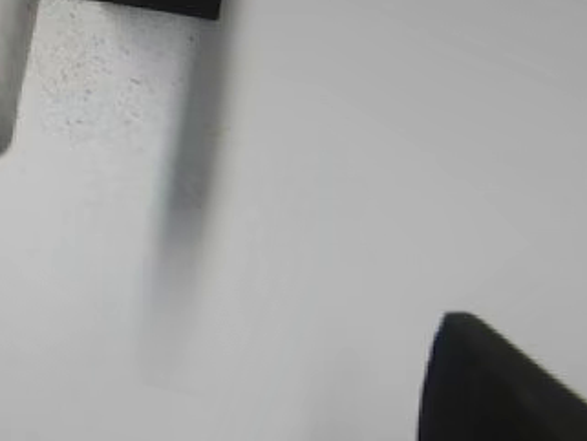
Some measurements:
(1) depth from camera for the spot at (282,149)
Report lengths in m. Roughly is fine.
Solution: Approximately 0.34 m.
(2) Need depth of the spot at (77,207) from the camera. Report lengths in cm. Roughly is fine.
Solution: 33 cm.
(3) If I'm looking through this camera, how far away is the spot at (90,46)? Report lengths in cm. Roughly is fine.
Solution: It's 34 cm away.
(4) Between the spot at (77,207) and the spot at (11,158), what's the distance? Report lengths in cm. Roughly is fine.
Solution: Estimated: 3 cm.
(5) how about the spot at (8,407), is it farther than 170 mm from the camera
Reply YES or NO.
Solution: YES
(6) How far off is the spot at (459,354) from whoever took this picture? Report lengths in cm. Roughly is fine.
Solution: The camera is 11 cm from the spot at (459,354).
